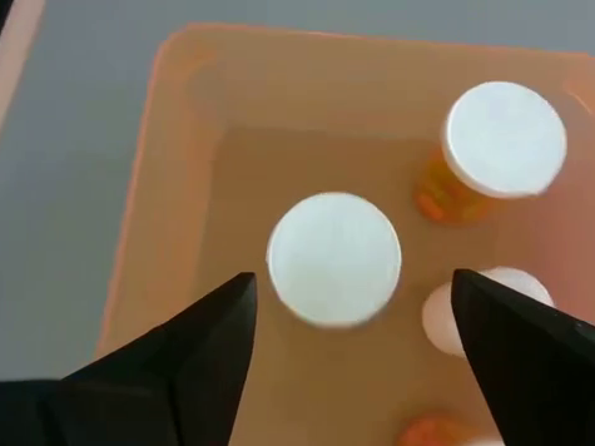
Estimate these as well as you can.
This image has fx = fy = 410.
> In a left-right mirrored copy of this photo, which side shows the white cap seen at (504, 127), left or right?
left
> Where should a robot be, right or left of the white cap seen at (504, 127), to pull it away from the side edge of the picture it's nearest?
left
